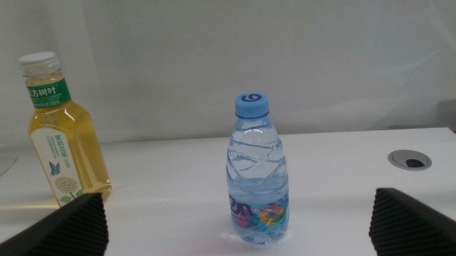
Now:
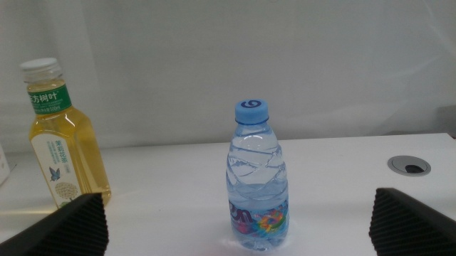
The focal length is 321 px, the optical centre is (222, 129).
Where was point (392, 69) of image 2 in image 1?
[393, 63]
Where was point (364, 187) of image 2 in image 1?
[365, 181]
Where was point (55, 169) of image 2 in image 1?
[55, 164]
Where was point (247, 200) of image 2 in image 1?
[247, 195]
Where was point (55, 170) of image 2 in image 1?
[55, 164]
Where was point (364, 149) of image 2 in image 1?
[365, 144]
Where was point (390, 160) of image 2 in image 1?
[391, 154]
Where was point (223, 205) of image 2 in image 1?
[223, 200]
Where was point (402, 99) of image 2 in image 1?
[403, 94]
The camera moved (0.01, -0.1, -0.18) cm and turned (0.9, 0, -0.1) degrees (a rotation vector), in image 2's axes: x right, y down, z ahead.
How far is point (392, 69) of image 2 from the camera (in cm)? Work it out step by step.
Match in image 1: (393, 63)
Lens distortion: small
Corrected for the turn = (393, 63) rotated by (-0.9, 0, 0.1) degrees = (393, 69)
Parallax in x = 393 − 392 = 1 px, too small to triangulate
Depth ≈ 55.1 cm
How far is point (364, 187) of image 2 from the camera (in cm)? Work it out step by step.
Match in image 1: (365, 181)
Lens distortion: small
Corrected for the turn = (365, 181) rotated by (-0.9, 0, 0.1) degrees = (365, 186)
Parallax in x = 365 − 364 = 1 px, too small to triangulate
Depth ≈ 44.1 cm
